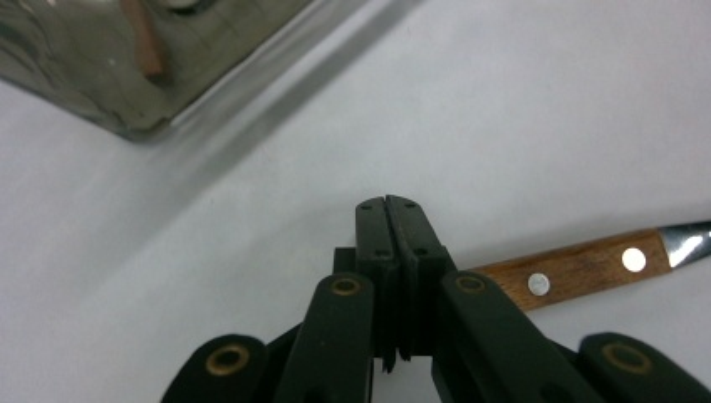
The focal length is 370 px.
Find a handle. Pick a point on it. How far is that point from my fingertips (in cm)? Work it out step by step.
Where the fingertips would meet: at (386, 226), depth: about 11.4 cm
Handle: at (577, 271), depth: about 10.0 cm
Forward = object depth - fingertip depth = 10.0 - 11.4 = -1.4 cm
Right of the fingertips: about 5.2 cm
Down from the fingertips: about 1.2 cm
Total distance = sqrt(forward^2 + right^2 + down^2) = sqrt((-1.4)^2 + 5.2^2 + 1.2^2) = 5.5 cm
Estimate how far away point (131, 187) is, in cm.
11.2
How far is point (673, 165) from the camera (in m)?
0.114
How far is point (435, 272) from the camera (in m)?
0.071
